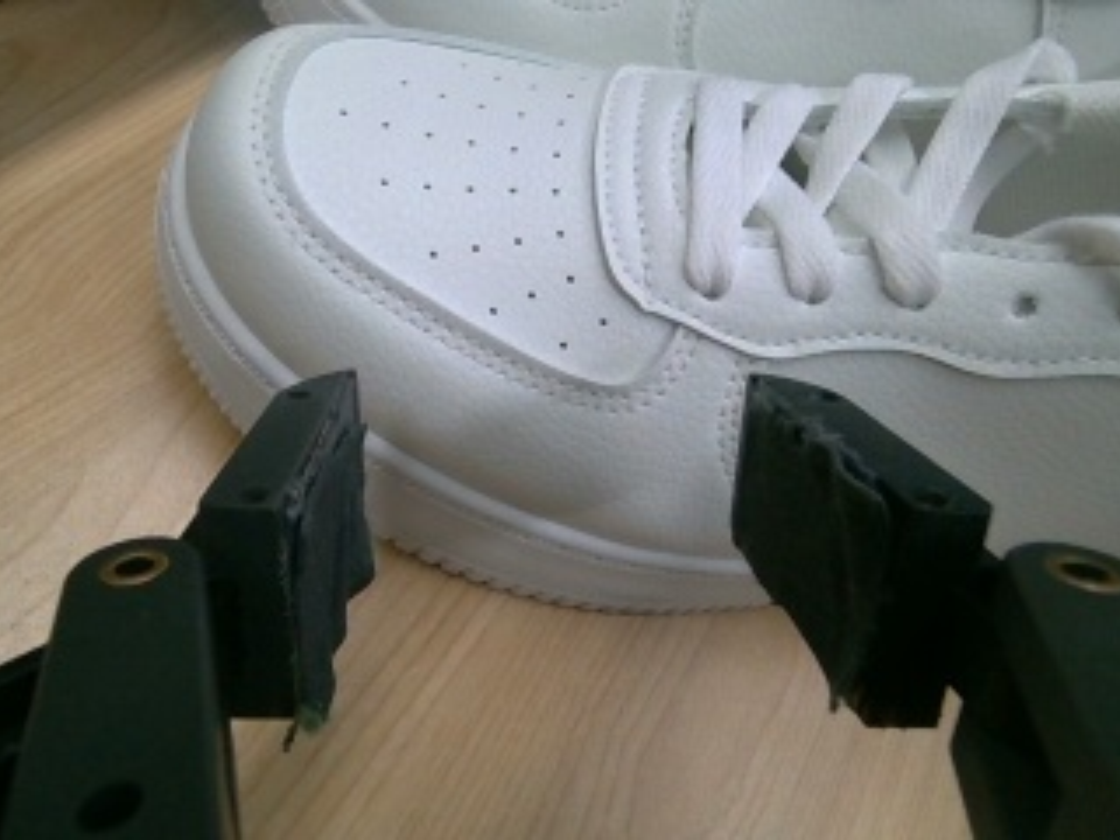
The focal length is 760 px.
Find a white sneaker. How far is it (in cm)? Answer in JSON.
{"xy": [484, 222], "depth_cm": 12.5}
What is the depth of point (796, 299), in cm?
12.3
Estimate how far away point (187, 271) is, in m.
0.133
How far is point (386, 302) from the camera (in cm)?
12.3
